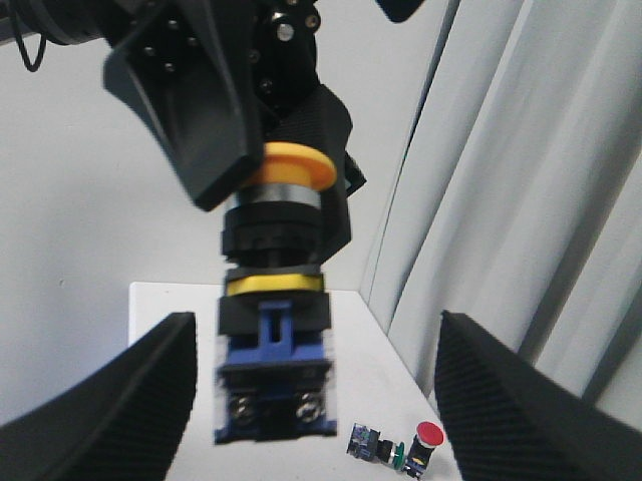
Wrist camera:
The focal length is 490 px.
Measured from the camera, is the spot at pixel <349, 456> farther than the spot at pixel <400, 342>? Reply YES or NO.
NO.

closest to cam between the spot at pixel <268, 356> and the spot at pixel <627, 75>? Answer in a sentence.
It looks like the spot at pixel <268, 356> is nearer.

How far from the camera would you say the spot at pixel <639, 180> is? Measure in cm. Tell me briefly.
About 52.3 cm from the camera.

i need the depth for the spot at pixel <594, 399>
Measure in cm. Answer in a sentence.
It's 60.1 cm away.

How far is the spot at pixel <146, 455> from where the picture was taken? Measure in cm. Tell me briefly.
Depth: 8.4 cm.

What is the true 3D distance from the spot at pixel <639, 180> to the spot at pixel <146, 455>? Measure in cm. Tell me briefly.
57.9 cm

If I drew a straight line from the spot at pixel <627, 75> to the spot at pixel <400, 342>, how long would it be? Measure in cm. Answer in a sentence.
It comes to 59.1 cm.

